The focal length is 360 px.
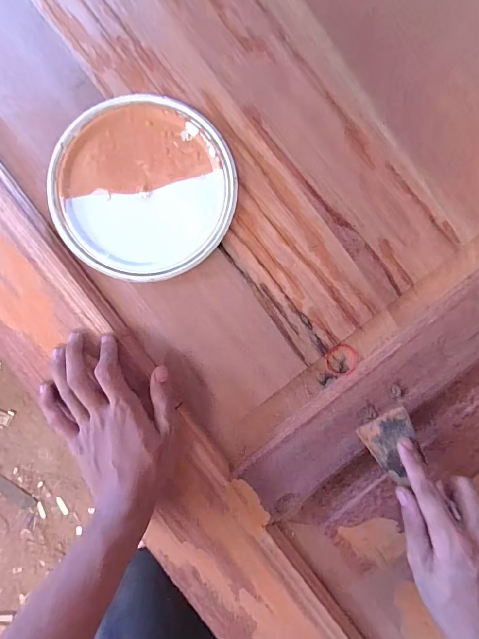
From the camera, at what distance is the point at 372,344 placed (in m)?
0.38

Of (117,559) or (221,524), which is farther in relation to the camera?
(221,524)

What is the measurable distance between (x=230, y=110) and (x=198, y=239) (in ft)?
0.44

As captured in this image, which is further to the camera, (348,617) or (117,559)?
(348,617)

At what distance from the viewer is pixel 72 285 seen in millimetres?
356

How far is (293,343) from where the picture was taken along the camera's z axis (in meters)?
0.37

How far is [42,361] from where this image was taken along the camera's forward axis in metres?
0.35

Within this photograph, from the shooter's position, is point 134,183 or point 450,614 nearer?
point 450,614

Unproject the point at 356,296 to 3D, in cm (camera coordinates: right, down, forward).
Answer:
(11.9, -2.4, 36.9)

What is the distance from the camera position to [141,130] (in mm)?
362

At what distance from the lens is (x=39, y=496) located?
123.6cm

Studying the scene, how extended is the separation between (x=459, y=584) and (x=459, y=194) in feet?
1.16

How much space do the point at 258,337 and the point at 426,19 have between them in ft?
1.22

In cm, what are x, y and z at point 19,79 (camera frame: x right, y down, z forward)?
(-22.1, -24.1, 36.4)

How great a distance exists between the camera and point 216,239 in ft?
1.19

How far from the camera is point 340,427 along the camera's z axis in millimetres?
361

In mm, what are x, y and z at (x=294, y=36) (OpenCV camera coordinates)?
(56, -289, 371)

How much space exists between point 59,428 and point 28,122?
0.30m

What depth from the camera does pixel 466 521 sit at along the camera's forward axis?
0.995 feet

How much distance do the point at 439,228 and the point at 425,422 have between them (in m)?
0.20

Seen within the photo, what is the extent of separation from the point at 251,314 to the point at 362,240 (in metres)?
0.14
